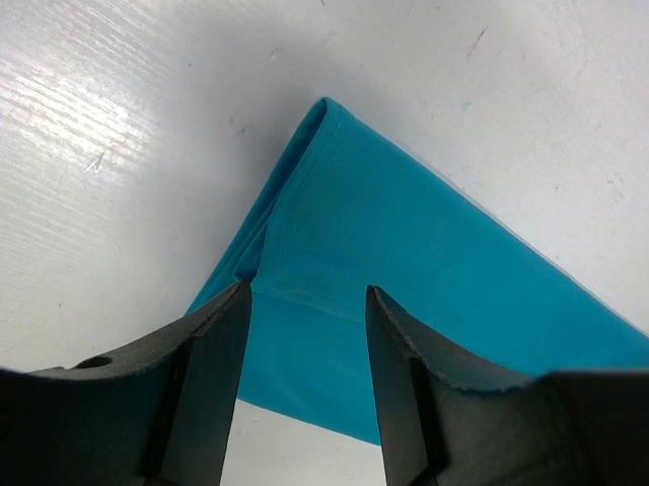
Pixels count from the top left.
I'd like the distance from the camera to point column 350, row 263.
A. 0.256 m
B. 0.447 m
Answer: A.
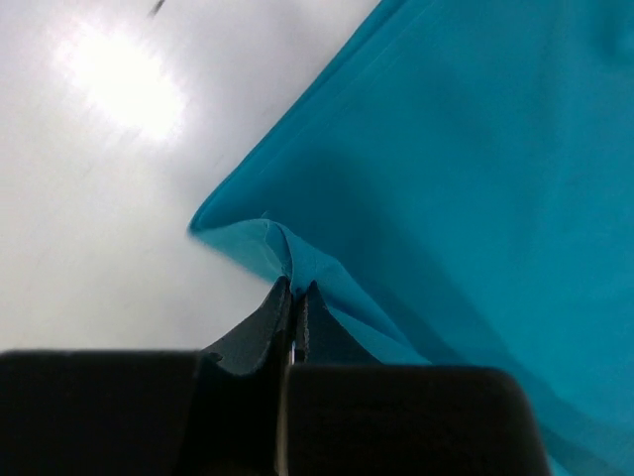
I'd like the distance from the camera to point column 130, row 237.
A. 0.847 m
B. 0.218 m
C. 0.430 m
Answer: B.
